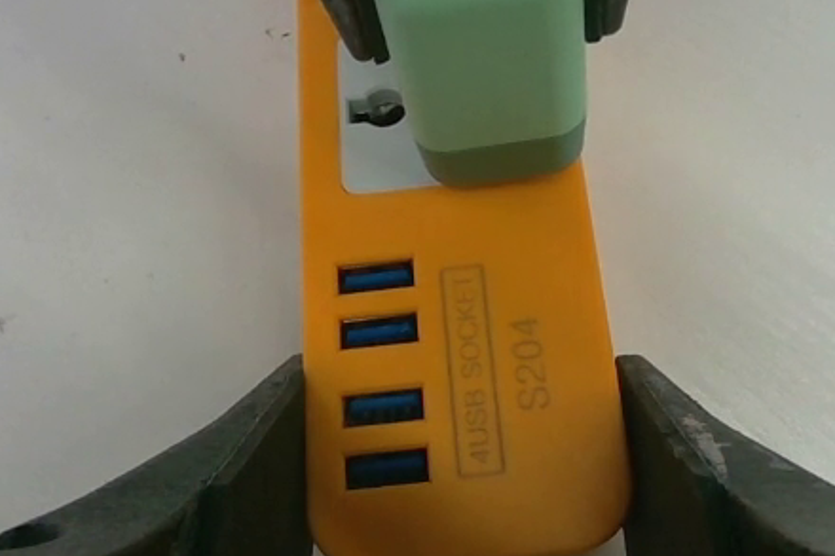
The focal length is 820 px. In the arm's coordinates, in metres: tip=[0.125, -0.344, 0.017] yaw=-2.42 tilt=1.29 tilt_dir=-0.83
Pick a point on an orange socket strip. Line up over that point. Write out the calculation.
Orange socket strip: at (467, 439)
Spot straight below the gripper: (473, 374)
Gap right in the picture ~ 0.001 m
Gap up in the picture ~ -0.017 m
Picture right, in the arm's axes = (cos(yaw), sin(yaw)) = (cos(-2.42), sin(-2.42)) = (-0.751, -0.661)
Picture up, in the arm's axes = (-sin(yaw), cos(yaw)) = (0.661, -0.751)
Move = gap right * picture right + gap up * picture up = 0.001 * (-0.751, -0.661) + (-0.017) * (0.661, -0.751) = (-0.012, 0.012) m
Goal = tip + move = (0.125, -0.344) + (-0.012, 0.012) = (0.113, -0.332) m
Distance to move = sqrt((-0.012)**2 + 0.012**2) = 0.017 m
Lined up before the move (within 0.02 m)? 0.017 < 0.02, so yes
